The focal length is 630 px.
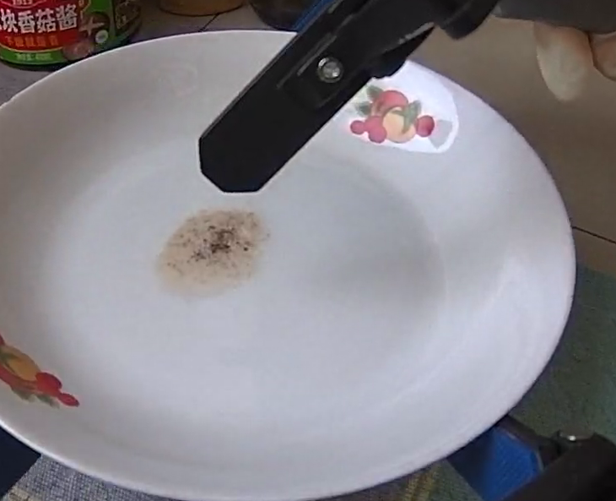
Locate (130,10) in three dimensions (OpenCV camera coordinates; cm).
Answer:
(-9.9, -13.7, 32.9)

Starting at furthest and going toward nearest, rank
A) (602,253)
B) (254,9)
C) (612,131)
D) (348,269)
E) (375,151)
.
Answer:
(254,9)
(612,131)
(602,253)
(375,151)
(348,269)

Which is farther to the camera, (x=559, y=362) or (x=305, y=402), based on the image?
(x=559, y=362)

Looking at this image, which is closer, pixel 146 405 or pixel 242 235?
pixel 146 405

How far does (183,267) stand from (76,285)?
31 mm

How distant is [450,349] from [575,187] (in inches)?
6.76

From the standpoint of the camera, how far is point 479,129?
193 millimetres

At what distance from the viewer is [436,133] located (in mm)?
203

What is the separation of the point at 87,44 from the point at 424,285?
237 mm

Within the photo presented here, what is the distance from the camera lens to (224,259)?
181mm

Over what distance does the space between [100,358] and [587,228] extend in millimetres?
221

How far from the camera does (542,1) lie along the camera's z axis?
0.545 ft

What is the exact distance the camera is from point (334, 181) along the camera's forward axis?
21.0 centimetres

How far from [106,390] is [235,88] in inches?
4.87

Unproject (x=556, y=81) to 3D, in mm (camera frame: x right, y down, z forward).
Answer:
(81, -54, 187)

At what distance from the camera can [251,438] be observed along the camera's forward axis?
0.457 feet

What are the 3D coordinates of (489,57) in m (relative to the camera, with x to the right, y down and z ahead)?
(0.114, -0.118, 0.365)

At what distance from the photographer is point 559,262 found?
5.80 inches

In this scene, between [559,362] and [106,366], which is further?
[559,362]

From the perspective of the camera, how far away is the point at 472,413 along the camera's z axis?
123 mm

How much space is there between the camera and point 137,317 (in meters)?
0.164

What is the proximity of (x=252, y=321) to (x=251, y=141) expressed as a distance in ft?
0.169

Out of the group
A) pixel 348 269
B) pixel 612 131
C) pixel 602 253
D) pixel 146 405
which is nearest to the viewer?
pixel 146 405
